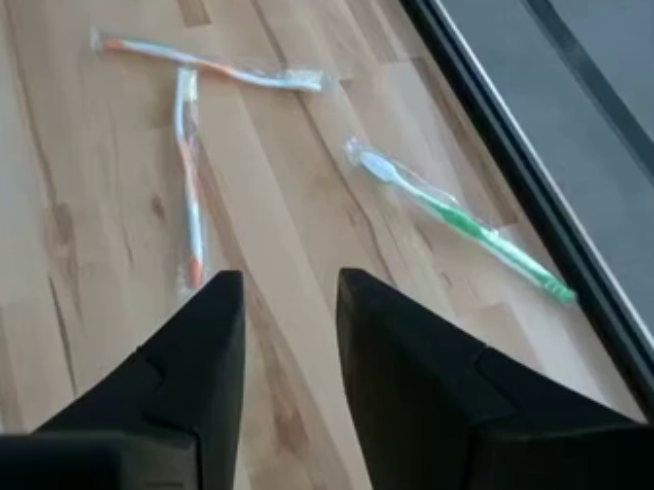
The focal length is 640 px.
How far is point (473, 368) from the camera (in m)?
0.072
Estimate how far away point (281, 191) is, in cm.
47.9
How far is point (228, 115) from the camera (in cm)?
50.8
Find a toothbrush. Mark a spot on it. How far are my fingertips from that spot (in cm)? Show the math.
Where the fingertips would meet: at (302, 305), depth ≈ 10.9 cm
Toothbrush: at (442, 207), depth ≈ 47.5 cm
Ahead = object depth - fingertip depth = 47.5 - 10.9 = 36.6 cm
Right of the fingertips ≈ 14.0 cm
Down from the fingertips ≈ -1.1 cm
Total distance = √(ahead² + right² + down²) = √(36.6² + 14.0² + (-1.1)²) = 39.2 cm
